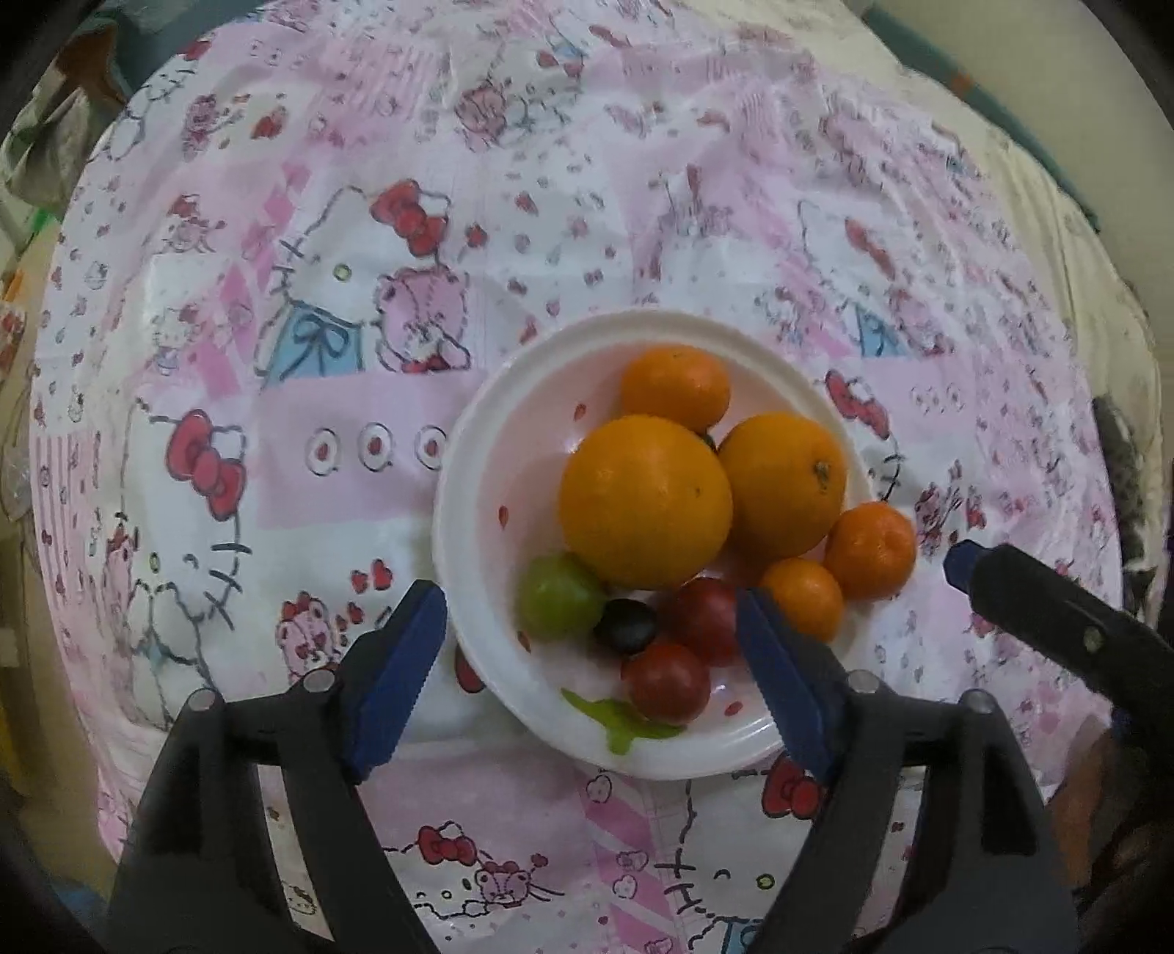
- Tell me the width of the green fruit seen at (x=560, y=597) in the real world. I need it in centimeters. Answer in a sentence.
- A grasp on the green fruit seen at (x=560, y=597) requires a jaw opening of about 3.0cm.
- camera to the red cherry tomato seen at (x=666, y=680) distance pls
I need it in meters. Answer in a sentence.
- The distance from the camera to the red cherry tomato seen at (x=666, y=680) is 0.145m.
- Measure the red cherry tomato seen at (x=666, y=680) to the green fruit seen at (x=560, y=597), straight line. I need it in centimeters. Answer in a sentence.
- Going straight from the red cherry tomato seen at (x=666, y=680) to the green fruit seen at (x=560, y=597) covers 4.8cm.
